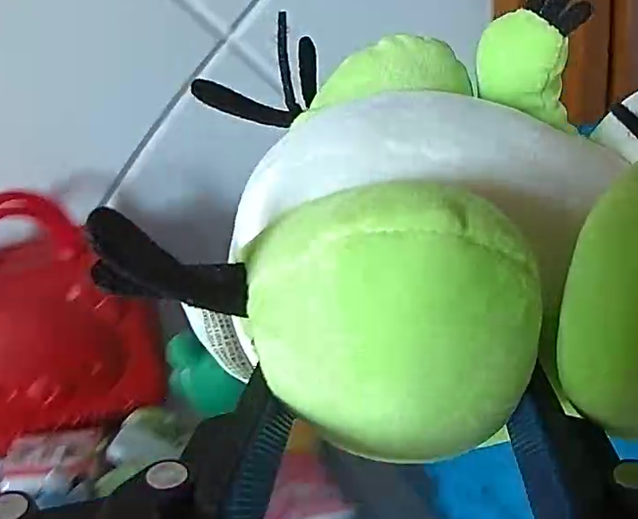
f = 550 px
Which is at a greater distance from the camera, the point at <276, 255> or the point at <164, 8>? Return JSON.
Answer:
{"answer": "point at <164, 8>"}
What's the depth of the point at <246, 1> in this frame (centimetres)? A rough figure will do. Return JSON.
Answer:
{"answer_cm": 67}
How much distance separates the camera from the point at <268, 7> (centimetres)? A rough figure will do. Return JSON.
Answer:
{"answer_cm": 68}
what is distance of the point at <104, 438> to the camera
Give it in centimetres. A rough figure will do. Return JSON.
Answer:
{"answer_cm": 54}
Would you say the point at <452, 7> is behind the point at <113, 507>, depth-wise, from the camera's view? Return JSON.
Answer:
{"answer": true}
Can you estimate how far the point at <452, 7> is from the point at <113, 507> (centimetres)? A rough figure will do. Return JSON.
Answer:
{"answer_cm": 89}
